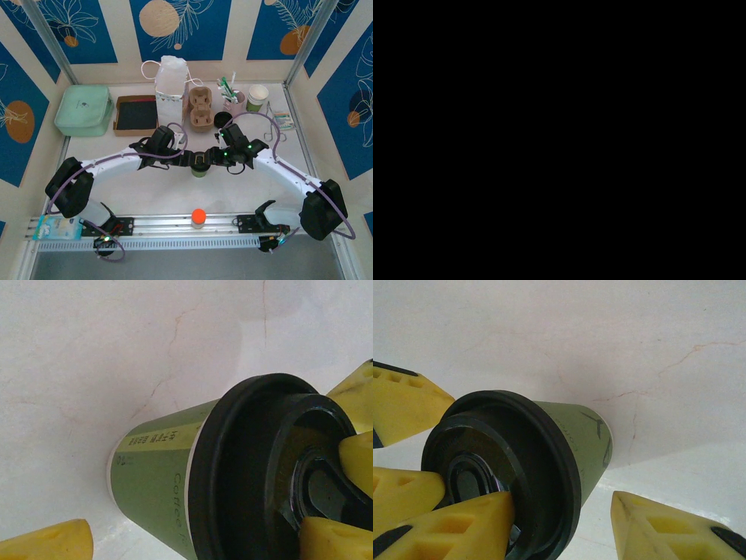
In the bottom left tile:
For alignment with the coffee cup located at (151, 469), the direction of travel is left.
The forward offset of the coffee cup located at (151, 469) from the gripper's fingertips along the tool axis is 1.3 in.
